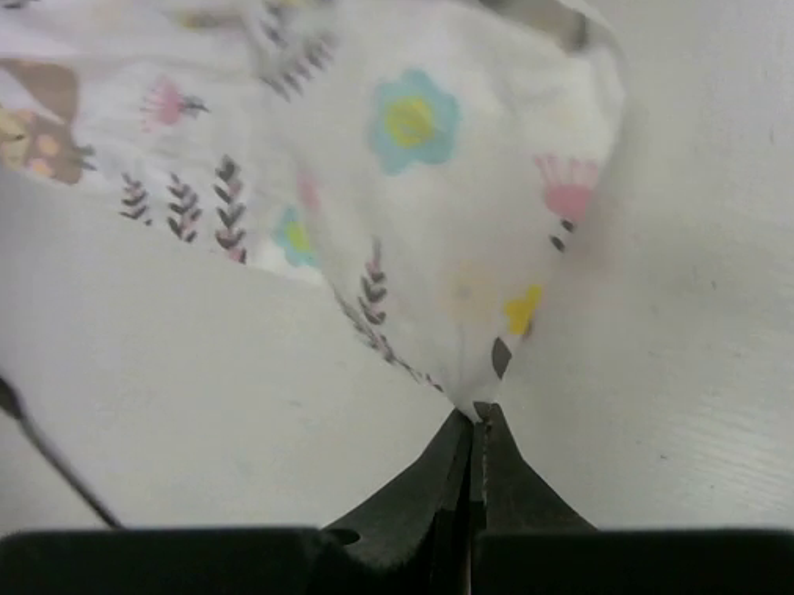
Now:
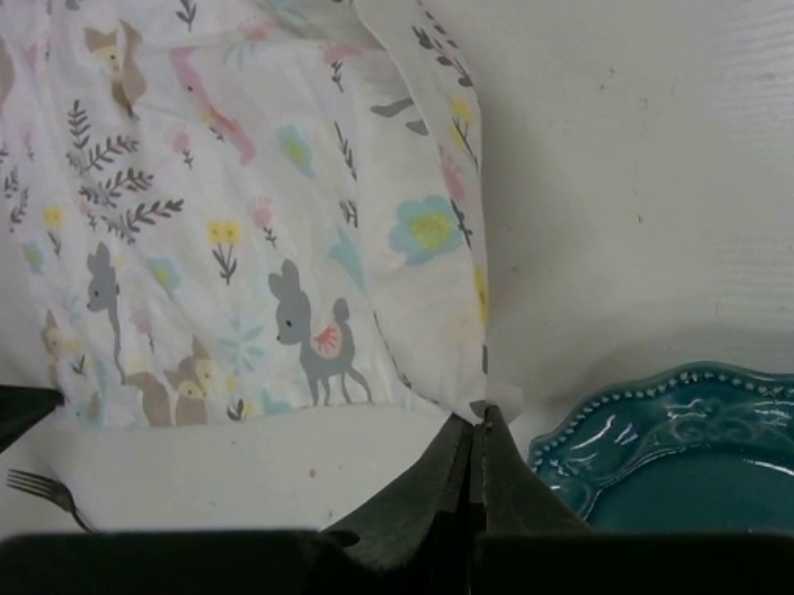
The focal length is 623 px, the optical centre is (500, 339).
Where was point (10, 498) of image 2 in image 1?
out of view
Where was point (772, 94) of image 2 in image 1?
out of view
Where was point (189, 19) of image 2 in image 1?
out of view
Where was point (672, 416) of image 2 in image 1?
out of view
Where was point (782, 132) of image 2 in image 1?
out of view
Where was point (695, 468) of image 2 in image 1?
out of view
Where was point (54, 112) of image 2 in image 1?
out of view
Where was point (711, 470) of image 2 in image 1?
out of view
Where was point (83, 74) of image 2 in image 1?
out of view
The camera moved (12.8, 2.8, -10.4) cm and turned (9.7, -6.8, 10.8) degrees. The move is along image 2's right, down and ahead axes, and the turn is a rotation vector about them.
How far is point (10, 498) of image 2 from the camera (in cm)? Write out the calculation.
In image 1: out of view, so can't triangulate
Depth by eye ≈ 58.0 cm
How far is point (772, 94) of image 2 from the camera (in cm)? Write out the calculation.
In image 1: out of view, so can't triangulate
Depth by eye ≈ 21.8 cm
